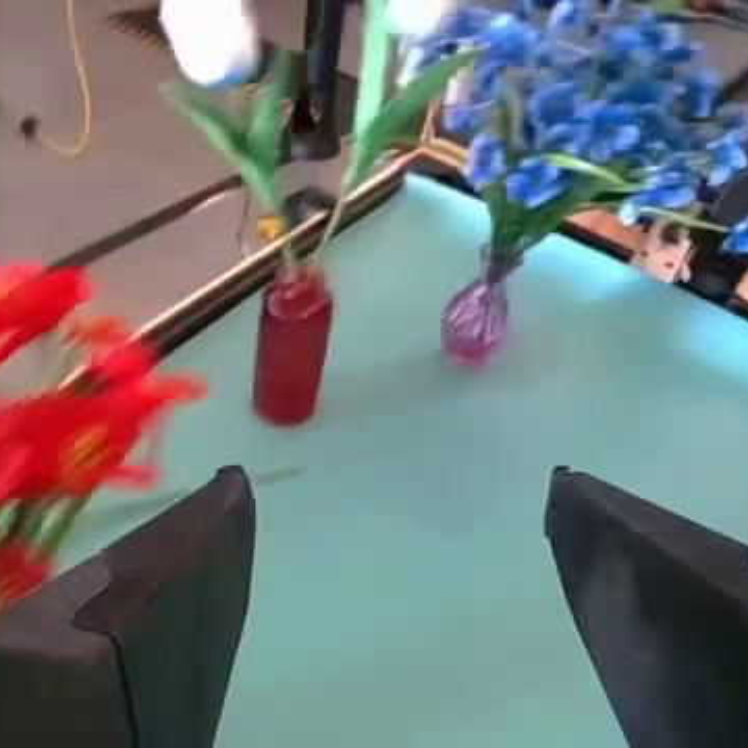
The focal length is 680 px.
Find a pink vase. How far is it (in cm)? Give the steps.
Location: (476, 312)
Endpoints: (450, 301), (508, 315)
Span in pixels = √((508 − 450)² + (315 − 301)²) = 60 px
Physical span ≈ 5.2 cm
Distance from the camera = focal length × physical span / span in pixels = 680 × 5.2 / 60 = 58.9 cm
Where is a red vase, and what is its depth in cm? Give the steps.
Location: (291, 325)
Endpoints: (259, 342), (324, 352)
Span in pixels = √((324 − 259)² + (352 − 342)²) = 66 px
Physical span ≈ 4.8 cm
Distance from the camera = focal length × physical span / span in pixels = 680 × 4.8 / 66 = 49.5 cm
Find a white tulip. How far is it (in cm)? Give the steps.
Location: (212, 55)
Endpoints: (171, 43), (258, 43)
Span in pixels = 258 − 171 = 87 px
Physical span ≈ 3.8 cm
Distance from the camera = focal length × physical span / span in pixels = 680 × 3.8 / 87 = 29.7 cm
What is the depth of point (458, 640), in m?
0.43
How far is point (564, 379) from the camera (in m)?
0.63
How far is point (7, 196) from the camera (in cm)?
215.0
